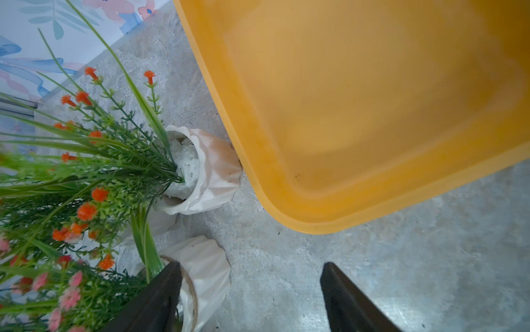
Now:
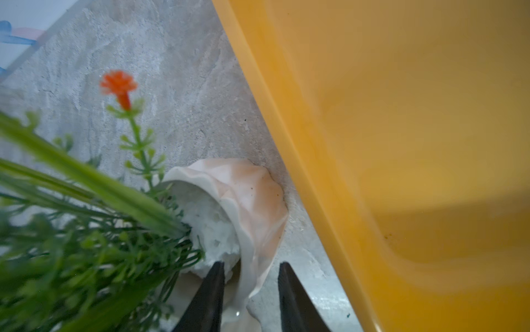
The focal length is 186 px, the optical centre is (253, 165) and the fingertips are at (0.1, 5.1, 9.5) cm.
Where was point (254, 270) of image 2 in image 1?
[206, 174]
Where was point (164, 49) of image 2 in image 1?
[168, 73]
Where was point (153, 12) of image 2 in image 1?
[162, 52]
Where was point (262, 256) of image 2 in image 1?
[213, 171]
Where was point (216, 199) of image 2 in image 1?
[188, 137]
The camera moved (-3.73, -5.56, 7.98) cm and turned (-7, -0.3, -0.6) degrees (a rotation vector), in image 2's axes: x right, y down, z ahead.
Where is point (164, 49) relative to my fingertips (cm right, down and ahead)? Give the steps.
Same point in image 1: (168, 73)
Lens distortion: small
Corrected for the turn = (168, 73) rotated by (7, 0.3, 0.6) degrees = (164, 42)
Disparity in y = 42 - 49 = -7 px, too small to triangulate
Estimated depth: about 16.5 cm
Right of the camera: about -7.9 cm
Down from the camera: about -9.6 cm
Offset = (right, down, depth) - fingertips = (-7.9, -9.6, 16.5) - (0.1, 5.1, 9.5) = (-8.0, -14.7, 7.0) cm
Would the fingertips close on that exact spot? no
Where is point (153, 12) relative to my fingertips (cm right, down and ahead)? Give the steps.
Same point in image 1: (162, 52)
Lens distortion: small
Corrected for the turn = (162, 52) rotated by (7, 0.3, 0.6) degrees = (157, 18)
Disparity in y = 18 - 12 = 6 px, too small to triangulate
Estimated depth: about 16.8 cm
Right of the camera: about -9.1 cm
Down from the camera: about -12.9 cm
Offset = (right, down, depth) - fingertips = (-9.1, -12.9, 16.8) - (0.1, 5.1, 9.5) = (-9.2, -18.0, 7.3) cm
Would the fingertips close on that exact spot? no
